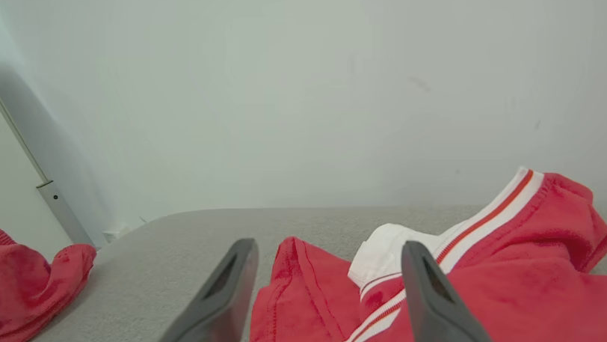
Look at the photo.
Which sits in front relative to the camera, point x=447, y=103 or point x=441, y=324?
=> point x=441, y=324
Which sits in front relative to the camera, point x=276, y=319 or point x=356, y=113?
=> point x=276, y=319
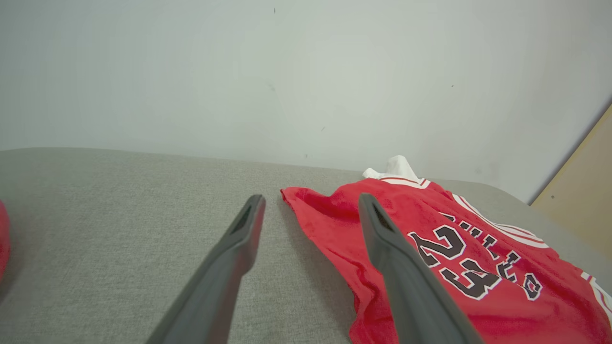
Which sits in front relative to the camera, point x=191, y=250 or point x=410, y=119?
=> point x=191, y=250
Which sits in front relative to the camera, point x=242, y=122 or point x=256, y=172?
=> point x=256, y=172
